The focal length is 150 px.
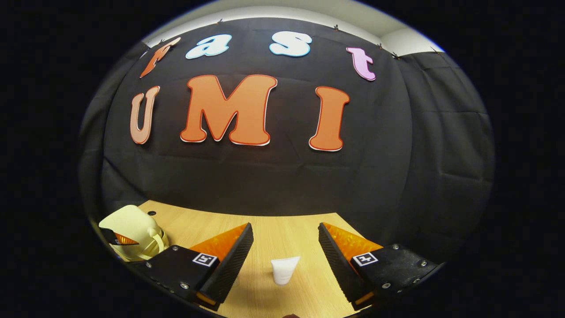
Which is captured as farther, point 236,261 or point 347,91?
point 347,91

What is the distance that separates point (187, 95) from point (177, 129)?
151 millimetres

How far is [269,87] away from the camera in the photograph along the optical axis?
41.0cm

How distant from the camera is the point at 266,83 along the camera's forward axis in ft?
1.326

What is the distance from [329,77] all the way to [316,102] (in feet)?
0.471

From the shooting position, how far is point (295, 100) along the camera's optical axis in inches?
17.37

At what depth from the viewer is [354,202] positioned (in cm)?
63.7

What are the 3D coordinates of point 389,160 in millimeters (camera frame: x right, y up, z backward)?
(548, 17, -576)

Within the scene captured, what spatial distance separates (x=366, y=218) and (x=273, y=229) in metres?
0.556

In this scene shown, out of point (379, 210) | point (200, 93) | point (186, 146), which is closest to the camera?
point (200, 93)

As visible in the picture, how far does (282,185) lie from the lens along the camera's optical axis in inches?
21.48

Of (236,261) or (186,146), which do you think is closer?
(236,261)

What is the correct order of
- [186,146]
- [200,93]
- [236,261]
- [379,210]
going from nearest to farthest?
[236,261]
[200,93]
[186,146]
[379,210]

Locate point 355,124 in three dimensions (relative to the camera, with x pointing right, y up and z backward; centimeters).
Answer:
(29.7, 18.2, -50.5)

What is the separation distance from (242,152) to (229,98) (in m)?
0.218

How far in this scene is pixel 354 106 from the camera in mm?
480

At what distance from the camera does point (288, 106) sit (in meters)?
0.444

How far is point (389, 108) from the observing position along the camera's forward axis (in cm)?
50.4

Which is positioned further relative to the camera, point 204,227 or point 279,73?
point 204,227

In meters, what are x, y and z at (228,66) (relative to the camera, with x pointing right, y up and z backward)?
(-0.197, 0.400, -0.365)

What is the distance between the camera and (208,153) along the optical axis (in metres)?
0.456

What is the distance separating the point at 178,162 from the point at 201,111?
0.242 metres

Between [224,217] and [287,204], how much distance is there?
29.2 centimetres
